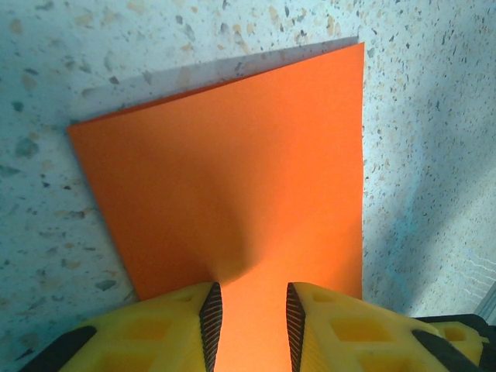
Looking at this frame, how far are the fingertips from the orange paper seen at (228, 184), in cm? 3.6 cm
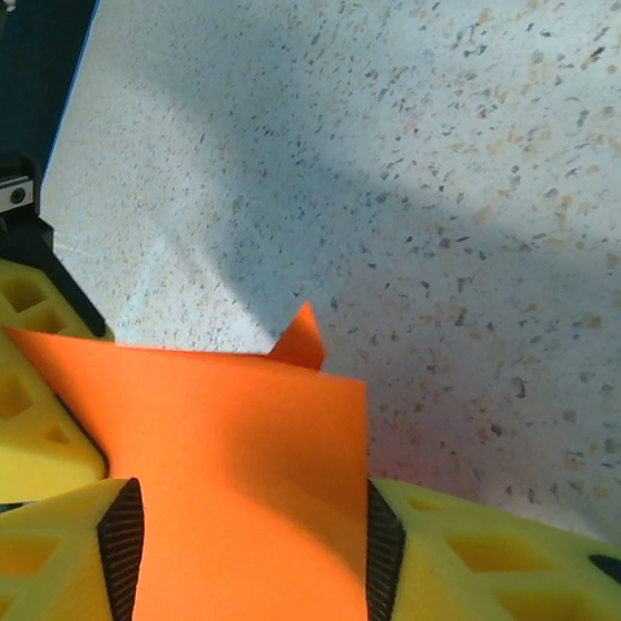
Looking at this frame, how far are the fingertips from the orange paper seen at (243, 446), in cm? 1.0 cm
